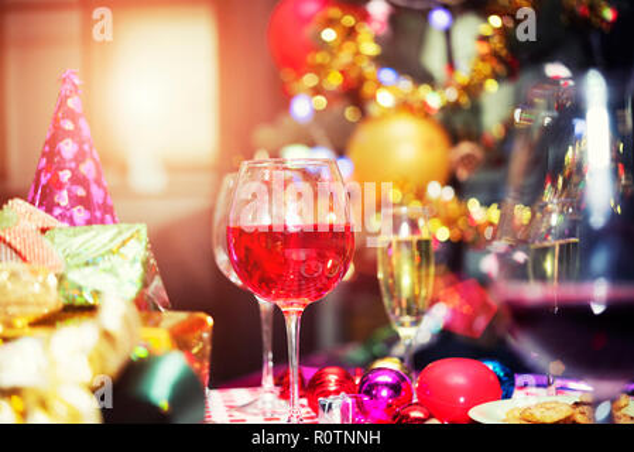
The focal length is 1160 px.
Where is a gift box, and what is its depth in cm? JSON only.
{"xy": [100, 262], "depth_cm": 97.2}
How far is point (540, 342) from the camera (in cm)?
83.2
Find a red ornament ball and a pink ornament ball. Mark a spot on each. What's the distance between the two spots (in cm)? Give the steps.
Red ornament ball: at (456, 387), depth ≈ 111.8 cm
Pink ornament ball: at (384, 393), depth ≈ 110.5 cm
Difference across the image ≈ 7.0 cm
Depth difference = 111.8 - 110.5 = 1.3 cm
Distance = √(difference across the image² + depth difference²) = √(7.0² + 1.3²) = 7.1 cm
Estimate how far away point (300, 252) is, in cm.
101.9
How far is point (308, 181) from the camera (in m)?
1.04
